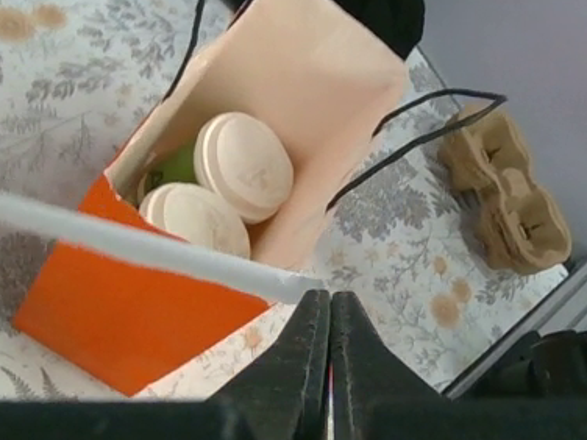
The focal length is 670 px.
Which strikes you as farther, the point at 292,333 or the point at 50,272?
the point at 50,272

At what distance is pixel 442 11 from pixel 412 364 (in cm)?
53.5

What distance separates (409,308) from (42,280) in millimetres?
407

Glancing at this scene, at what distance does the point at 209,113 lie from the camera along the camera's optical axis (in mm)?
561

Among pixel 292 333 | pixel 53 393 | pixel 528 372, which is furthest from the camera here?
pixel 528 372

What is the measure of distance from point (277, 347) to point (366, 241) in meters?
0.64

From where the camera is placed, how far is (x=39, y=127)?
61.6 cm

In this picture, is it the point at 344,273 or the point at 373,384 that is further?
the point at 344,273

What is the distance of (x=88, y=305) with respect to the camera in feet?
1.47

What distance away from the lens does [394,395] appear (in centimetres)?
8.6

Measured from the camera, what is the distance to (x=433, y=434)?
3.3cm

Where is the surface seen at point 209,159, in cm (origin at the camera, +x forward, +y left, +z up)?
(51.2, 6.2, 4.5)

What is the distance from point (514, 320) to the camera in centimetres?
79.6

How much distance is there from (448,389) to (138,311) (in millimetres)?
404

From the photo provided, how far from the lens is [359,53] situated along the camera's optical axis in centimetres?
47.4

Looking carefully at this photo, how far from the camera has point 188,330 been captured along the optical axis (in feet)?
1.36

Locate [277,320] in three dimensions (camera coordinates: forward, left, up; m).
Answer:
(0.646, 0.014, -0.096)

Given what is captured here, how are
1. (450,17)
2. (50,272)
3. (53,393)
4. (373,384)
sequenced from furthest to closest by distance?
1. (450,17)
2. (53,393)
3. (50,272)
4. (373,384)

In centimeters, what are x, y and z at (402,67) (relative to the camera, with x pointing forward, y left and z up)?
(46.8, -7.7, 10.7)

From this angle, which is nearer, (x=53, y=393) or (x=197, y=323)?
(x=197, y=323)

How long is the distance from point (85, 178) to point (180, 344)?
9.53 inches

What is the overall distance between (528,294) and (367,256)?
242mm

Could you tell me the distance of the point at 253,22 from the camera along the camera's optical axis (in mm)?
485
